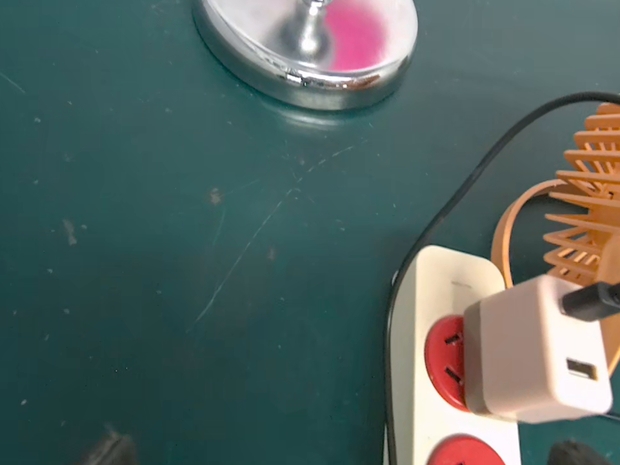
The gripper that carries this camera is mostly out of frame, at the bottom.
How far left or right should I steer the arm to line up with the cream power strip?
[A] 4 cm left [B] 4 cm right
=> B
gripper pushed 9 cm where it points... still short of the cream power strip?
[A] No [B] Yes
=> A
